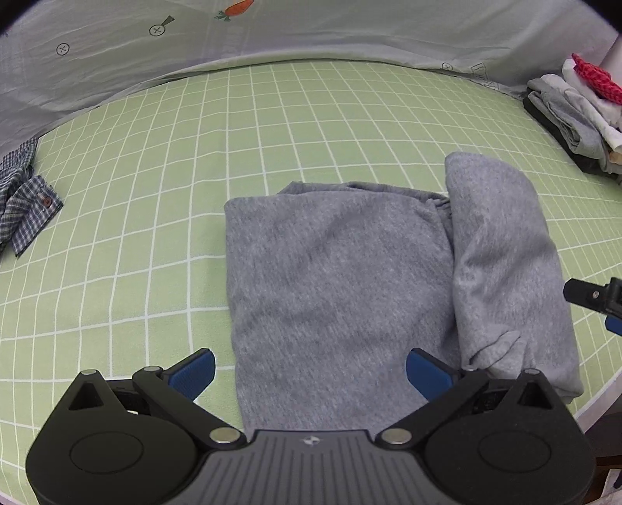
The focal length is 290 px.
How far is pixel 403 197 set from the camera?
8.78 inches

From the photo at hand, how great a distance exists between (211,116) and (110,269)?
0.703ft

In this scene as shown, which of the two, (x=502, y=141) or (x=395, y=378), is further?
(x=502, y=141)

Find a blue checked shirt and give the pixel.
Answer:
(23, 210)

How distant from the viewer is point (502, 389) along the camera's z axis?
7.6 cm

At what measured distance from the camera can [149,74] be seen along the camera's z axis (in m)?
0.355

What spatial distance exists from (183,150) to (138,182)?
0.190 feet

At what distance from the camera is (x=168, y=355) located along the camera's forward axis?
164 mm

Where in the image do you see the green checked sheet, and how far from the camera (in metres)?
(156, 218), 0.212 metres

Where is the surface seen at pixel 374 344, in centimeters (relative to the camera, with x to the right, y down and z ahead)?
(3.9, 3.7, 16.9)

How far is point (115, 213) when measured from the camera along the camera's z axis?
212 mm

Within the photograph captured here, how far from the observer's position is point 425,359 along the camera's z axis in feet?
0.367

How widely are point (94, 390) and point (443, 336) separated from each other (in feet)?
0.630

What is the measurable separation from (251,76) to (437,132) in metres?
0.282

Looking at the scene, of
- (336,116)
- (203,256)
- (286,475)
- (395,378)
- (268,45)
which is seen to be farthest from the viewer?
(268,45)

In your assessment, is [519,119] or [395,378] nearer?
[395,378]

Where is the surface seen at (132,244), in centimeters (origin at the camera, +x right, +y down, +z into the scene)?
(-14.1, -3.0, 19.9)

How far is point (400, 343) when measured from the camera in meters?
0.170

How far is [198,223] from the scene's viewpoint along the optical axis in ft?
0.698
